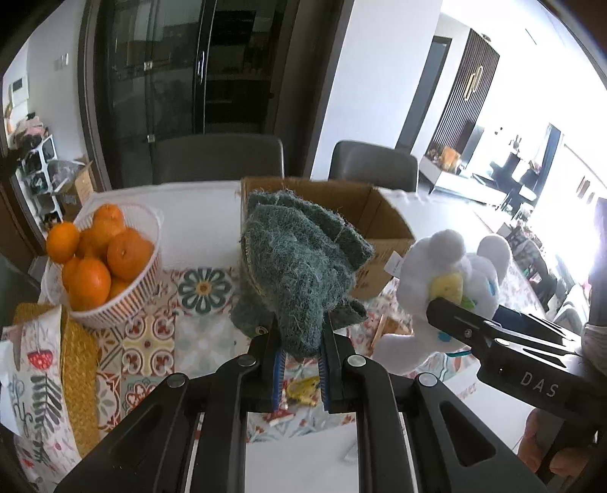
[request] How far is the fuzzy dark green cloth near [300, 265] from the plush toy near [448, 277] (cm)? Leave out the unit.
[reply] 9.9
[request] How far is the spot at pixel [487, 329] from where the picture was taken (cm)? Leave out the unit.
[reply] 8.8
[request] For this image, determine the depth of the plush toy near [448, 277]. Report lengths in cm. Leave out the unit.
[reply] 12.9
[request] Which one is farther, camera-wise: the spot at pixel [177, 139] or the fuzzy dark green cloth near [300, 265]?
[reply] spot at pixel [177, 139]
